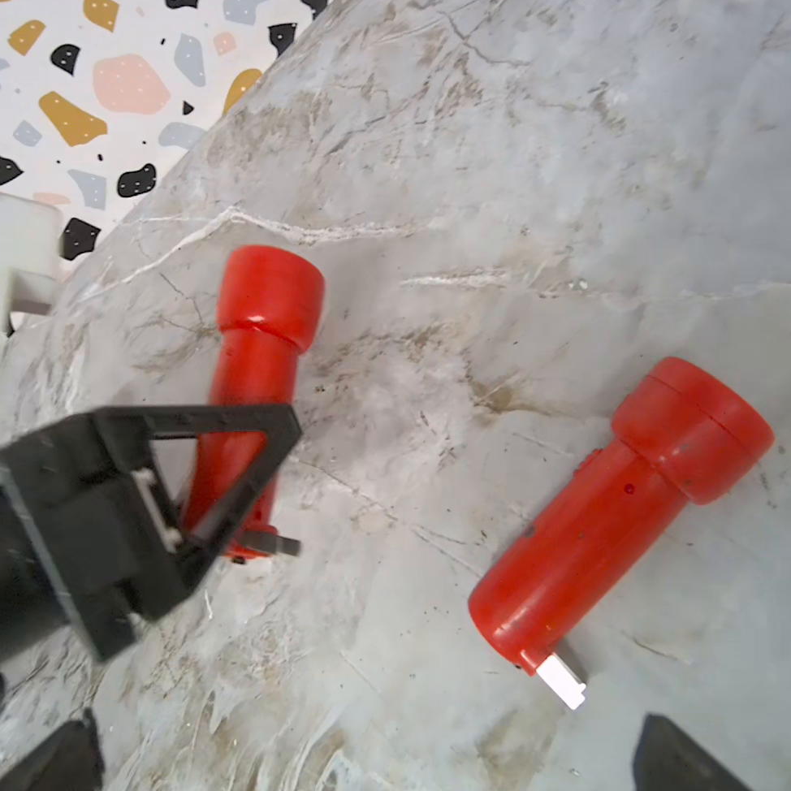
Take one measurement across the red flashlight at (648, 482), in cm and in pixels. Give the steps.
Physical span ~ 11.7 cm
Edges: (514, 664), (722, 384)
Span in the image = sqrt((722 - 514)**2 + (664 - 384)**2) = 349 px
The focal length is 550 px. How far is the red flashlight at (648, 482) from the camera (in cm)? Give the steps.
Distance from the camera = focal length * physical span / span in the image = 550 * 11.7 / 349 = 18.4 cm
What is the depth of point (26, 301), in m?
0.18
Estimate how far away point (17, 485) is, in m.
0.15
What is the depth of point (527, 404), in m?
0.26
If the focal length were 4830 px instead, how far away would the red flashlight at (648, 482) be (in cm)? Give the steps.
Distance from the camera = focal length * physical span / span in the image = 4830 * 11.7 / 349 = 161.9 cm
